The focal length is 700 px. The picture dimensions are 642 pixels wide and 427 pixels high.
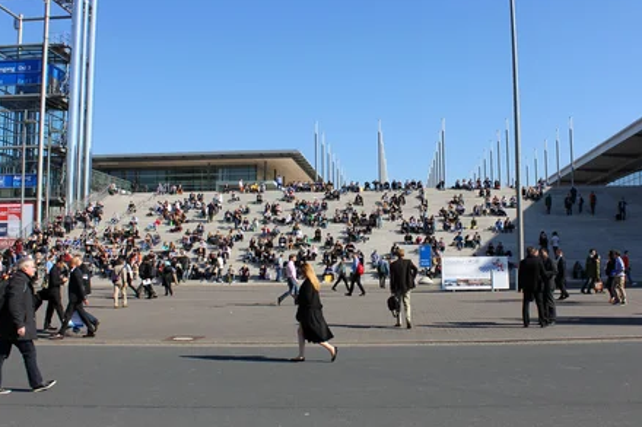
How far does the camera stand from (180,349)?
1199cm

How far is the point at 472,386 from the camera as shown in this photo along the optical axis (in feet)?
26.0

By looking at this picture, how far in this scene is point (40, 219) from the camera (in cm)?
4788

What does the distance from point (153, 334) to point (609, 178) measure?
6854 cm

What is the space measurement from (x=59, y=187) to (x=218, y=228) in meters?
17.0

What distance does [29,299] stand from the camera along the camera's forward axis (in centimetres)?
815

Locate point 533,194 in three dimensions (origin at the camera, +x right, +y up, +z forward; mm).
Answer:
(14109, 1257, 46168)

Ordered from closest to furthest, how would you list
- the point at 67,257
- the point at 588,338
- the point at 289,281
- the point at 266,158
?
the point at 588,338 → the point at 67,257 → the point at 289,281 → the point at 266,158

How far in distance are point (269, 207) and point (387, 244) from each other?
959 cm

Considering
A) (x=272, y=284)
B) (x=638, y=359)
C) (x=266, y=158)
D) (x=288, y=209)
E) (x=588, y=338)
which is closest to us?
(x=638, y=359)

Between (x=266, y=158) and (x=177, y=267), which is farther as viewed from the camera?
(x=266, y=158)

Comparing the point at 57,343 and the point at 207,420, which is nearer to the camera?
the point at 207,420

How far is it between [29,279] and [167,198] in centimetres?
4370

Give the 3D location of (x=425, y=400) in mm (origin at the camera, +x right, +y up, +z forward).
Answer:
(1081, -1931, 7285)

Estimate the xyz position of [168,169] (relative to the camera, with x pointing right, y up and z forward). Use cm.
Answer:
(-1564, 451, 7263)

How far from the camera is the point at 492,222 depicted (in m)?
41.6

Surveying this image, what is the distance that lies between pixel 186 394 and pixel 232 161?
2488 inches

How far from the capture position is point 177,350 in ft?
38.7

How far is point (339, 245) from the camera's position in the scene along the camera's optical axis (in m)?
38.0

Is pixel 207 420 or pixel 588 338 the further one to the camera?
pixel 588 338

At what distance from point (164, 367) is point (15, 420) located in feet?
10.2

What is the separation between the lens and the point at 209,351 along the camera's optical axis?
11514 millimetres

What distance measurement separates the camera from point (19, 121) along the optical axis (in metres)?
54.3
